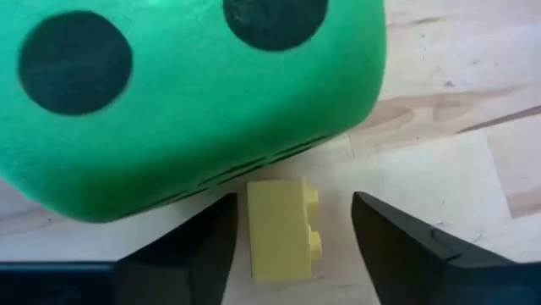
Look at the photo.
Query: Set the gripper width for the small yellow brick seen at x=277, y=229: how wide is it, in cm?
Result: 2.0cm.
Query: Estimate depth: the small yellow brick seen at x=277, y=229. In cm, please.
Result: 8.8cm.
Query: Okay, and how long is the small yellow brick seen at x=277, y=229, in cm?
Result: 3.2cm.
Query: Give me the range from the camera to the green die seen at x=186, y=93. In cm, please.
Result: 4.2cm.
